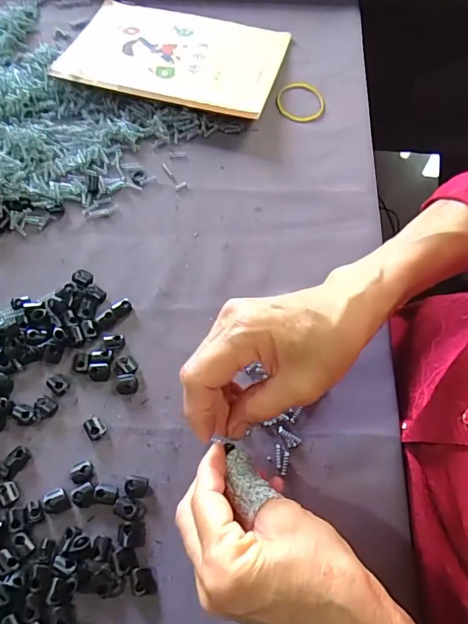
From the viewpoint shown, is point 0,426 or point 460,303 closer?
point 0,426

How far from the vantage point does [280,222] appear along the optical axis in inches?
15.27

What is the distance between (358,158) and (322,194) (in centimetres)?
5.6

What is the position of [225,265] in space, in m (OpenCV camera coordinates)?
(-0.007, -0.038, 0.368)

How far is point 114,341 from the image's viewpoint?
0.33m

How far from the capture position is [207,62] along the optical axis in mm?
449

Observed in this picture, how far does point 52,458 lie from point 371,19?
0.56m

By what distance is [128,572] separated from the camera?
273 mm

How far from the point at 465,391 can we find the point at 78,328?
0.867 ft

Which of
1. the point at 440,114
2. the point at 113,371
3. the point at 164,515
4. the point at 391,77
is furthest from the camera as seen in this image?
the point at 440,114

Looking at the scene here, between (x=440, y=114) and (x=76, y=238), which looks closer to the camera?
(x=76, y=238)

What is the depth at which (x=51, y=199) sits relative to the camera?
1.275 feet

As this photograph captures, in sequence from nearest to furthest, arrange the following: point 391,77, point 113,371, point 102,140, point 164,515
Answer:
point 164,515 → point 113,371 → point 102,140 → point 391,77

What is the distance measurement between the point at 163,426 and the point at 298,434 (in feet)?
0.31

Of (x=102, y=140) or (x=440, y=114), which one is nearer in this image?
(x=102, y=140)

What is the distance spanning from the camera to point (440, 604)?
28.2 cm

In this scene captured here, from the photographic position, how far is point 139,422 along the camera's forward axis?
314 mm

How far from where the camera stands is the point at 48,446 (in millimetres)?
306

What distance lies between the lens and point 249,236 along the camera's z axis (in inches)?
15.09

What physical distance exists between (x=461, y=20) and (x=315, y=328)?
1.599 ft

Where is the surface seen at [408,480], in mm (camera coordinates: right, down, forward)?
(118, 114, 304)

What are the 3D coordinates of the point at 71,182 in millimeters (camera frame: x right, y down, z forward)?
(-144, -115, 396)

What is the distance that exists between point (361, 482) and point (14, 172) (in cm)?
37.0
